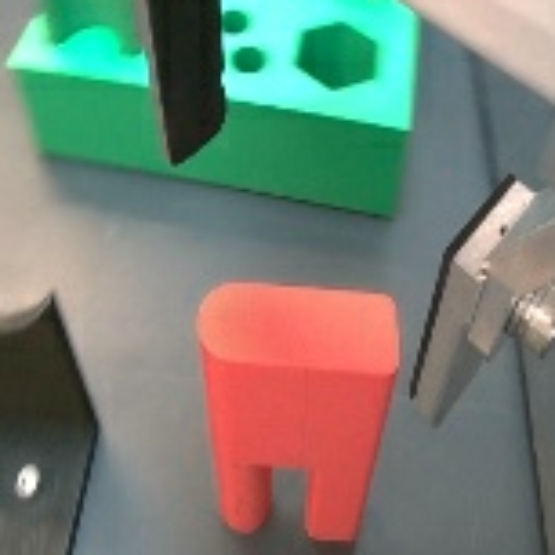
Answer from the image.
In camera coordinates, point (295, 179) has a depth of 34.3 cm.
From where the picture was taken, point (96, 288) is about 31.6 cm away.
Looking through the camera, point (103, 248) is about 33.1 cm away.
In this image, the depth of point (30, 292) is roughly 31.4 cm.
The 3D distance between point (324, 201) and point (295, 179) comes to 2.0 cm.
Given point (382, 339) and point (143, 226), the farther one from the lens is point (143, 226).
